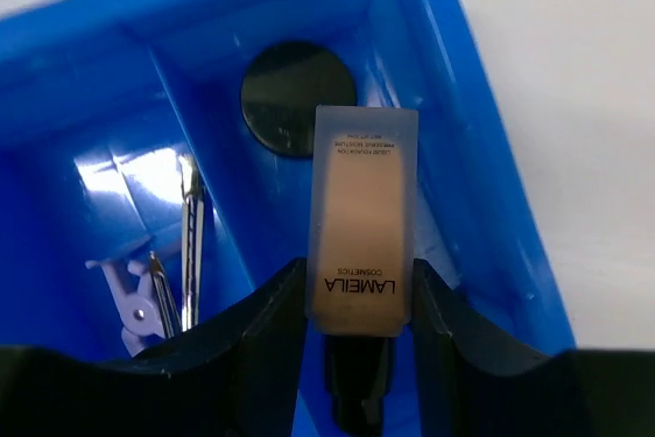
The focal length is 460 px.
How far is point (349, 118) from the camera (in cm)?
14.3
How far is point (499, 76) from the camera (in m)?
0.226
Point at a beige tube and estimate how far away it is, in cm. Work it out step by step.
Location: (360, 254)
Edge pixels: (356, 334), (368, 109)
Apparent size = sqrt((368 - 356)**2 + (334 - 109)**2) = 225 px
True size ~ 6.9 cm
Distance = focal length * true size / apparent size = 460 * 6.9 / 225 = 14.1 cm
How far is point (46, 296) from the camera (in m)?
0.177
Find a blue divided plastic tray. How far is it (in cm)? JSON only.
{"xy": [117, 78], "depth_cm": 15.9}
